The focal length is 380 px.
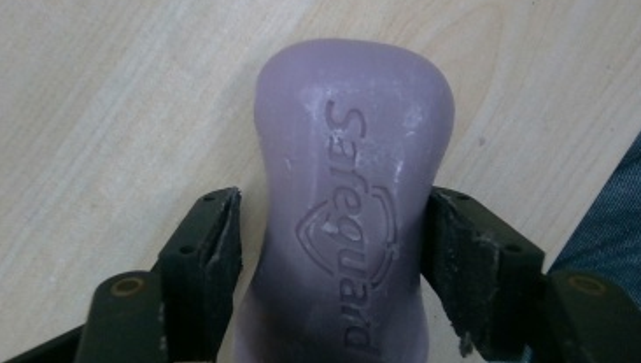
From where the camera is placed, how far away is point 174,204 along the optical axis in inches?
4.41

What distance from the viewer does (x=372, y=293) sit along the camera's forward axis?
0.257 ft

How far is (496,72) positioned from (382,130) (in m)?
0.07

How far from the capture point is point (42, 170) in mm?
107

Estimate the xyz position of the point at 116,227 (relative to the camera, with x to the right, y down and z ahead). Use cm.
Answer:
(-6.1, 1.4, 11.0)

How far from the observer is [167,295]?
0.218 feet

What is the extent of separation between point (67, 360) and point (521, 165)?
0.13 m

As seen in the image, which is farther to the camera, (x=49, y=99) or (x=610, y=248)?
(x=610, y=248)

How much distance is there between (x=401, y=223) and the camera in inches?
3.10

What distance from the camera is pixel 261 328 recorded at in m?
0.08

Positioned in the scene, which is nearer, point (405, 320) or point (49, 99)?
point (405, 320)

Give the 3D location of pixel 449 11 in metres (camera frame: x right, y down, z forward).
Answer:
(0.040, -0.053, 0.122)

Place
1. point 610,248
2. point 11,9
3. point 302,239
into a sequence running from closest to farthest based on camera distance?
1. point 302,239
2. point 11,9
3. point 610,248

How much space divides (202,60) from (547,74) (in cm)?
10.9

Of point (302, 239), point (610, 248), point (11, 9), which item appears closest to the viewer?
point (302, 239)

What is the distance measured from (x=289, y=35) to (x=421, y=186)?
0.213ft

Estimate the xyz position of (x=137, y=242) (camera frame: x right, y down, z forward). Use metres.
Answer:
(-0.055, 0.018, 0.111)

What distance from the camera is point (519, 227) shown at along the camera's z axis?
0.412 feet

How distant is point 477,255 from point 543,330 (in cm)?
1.6

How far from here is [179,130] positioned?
112 millimetres

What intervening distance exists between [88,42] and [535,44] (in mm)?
138

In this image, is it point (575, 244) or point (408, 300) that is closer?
point (408, 300)

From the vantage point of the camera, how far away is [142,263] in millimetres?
111
